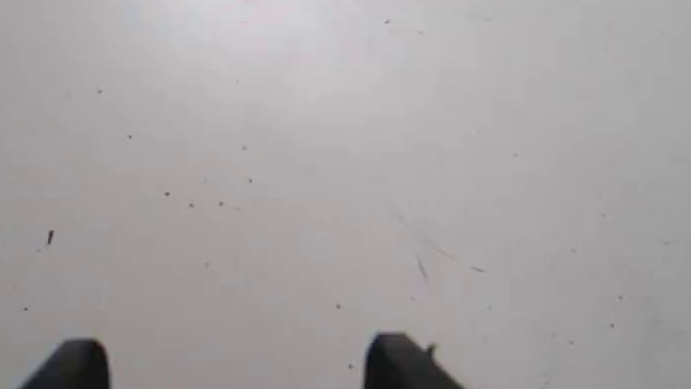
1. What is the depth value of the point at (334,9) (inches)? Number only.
11.3
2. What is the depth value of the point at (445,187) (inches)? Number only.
11.4
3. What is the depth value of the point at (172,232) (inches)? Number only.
10.2
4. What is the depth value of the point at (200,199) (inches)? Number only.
10.4
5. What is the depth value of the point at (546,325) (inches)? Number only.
11.5
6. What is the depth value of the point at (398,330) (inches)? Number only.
10.9
